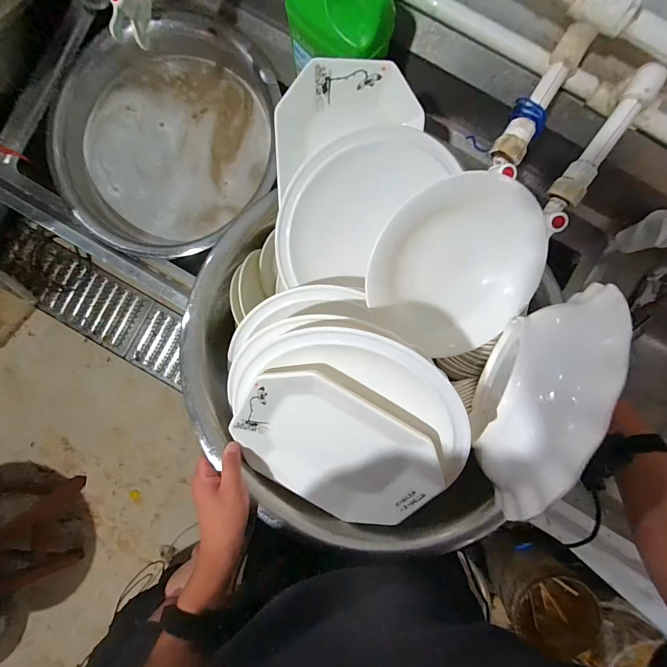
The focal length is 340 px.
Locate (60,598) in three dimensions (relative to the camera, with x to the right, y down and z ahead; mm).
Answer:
(-1315, 1277, 1509)

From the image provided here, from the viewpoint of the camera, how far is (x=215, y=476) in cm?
41.4

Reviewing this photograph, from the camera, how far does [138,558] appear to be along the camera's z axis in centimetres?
152.3

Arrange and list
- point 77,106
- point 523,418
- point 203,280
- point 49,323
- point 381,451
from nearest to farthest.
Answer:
point 523,418
point 381,451
point 203,280
point 77,106
point 49,323

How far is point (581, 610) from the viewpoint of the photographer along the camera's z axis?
3.817 ft

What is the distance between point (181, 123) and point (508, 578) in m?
1.751

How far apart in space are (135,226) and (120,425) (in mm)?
1121

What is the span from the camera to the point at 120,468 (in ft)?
4.680

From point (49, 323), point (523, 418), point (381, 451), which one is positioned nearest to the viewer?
point (523, 418)

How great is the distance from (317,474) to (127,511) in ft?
4.864

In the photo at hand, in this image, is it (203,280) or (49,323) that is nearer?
(203,280)

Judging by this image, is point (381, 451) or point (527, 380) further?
point (381, 451)

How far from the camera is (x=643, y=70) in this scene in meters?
0.437

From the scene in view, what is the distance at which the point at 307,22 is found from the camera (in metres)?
0.484

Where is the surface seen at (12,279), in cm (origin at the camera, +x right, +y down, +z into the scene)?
(-131.1, -21.5, 132.3)

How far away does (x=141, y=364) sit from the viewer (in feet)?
4.661

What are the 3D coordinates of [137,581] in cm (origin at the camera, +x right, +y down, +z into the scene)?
(-80.0, 100.7, 128.9)

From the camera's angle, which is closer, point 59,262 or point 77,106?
point 77,106

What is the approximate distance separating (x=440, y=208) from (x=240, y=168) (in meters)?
0.482

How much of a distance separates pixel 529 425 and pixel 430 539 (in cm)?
24.0

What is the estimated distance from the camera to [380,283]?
43.5cm

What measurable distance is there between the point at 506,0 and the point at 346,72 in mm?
260

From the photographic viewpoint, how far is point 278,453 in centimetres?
45.2
